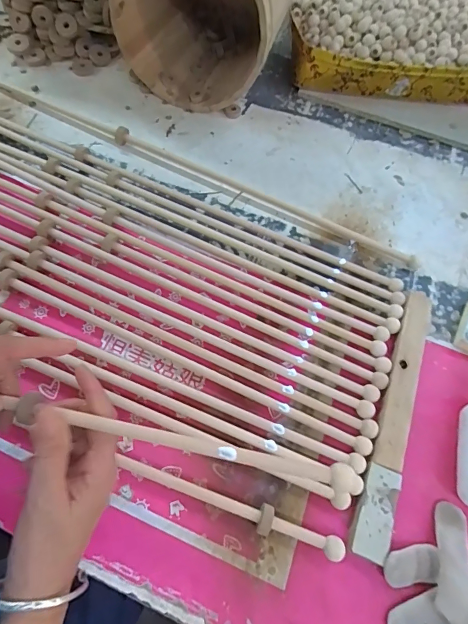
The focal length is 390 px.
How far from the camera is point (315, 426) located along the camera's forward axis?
0.423 metres

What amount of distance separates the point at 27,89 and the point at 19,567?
2.114 ft

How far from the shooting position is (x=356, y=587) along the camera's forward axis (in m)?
0.371

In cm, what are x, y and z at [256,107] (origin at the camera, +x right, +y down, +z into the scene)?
(3.5, -34.2, 62.5)

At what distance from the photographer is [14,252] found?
0.445 meters

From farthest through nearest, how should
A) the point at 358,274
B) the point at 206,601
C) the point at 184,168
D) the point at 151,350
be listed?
1. the point at 184,168
2. the point at 358,274
3. the point at 151,350
4. the point at 206,601

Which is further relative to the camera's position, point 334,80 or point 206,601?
point 334,80

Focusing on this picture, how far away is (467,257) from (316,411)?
30.9cm

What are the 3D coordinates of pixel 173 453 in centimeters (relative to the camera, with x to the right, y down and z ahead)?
(-6.3, 14.1, 39.8)

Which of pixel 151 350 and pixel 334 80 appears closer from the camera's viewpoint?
pixel 151 350

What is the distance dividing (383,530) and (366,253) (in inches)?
12.45

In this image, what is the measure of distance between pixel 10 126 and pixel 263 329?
0.472 metres

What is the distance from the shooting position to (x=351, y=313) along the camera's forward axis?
1.563 ft

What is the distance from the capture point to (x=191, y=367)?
0.434m

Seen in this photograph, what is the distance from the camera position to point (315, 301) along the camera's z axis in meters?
0.475

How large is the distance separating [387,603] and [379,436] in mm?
139

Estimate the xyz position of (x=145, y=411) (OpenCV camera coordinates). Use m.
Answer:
(-0.094, 0.102, 0.404)

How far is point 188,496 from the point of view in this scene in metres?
0.380

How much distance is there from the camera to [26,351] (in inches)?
11.22

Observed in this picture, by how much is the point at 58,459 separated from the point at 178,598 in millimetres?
183

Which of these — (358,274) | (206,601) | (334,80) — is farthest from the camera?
(334,80)

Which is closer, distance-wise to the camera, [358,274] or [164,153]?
[358,274]

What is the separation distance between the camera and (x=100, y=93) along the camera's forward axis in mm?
594
